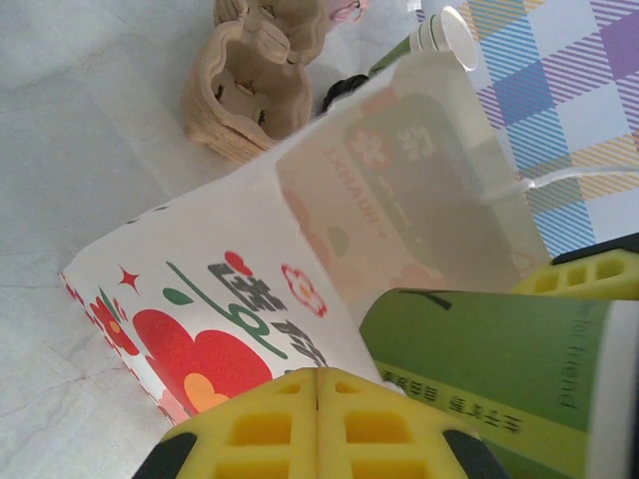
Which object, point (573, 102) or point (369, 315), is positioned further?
point (573, 102)

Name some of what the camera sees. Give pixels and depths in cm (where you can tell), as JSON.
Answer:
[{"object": "cup", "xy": [479, 349], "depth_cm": 12.9}, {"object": "bag", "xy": [200, 269]}]

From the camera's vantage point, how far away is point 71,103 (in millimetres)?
311

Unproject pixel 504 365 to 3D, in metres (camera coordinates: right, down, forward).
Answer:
(0.060, 0.039, 0.122)

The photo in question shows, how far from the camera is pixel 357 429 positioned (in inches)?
2.78

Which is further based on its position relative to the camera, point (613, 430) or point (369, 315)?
point (369, 315)

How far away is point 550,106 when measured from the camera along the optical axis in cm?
69.3

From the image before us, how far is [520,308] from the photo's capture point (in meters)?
0.135

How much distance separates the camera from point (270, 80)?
1.232ft

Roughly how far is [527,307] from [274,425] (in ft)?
0.339

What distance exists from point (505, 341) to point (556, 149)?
2.319ft

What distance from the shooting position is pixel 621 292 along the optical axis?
13.7 cm

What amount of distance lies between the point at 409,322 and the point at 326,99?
0.409 m

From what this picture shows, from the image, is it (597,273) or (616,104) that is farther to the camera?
(616,104)

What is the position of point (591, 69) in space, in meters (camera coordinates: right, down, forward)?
(0.461, -0.285, 0.644)

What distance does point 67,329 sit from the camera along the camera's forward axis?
0.277m

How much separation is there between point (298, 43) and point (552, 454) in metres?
0.408

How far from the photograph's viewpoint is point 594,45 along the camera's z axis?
0.637 m
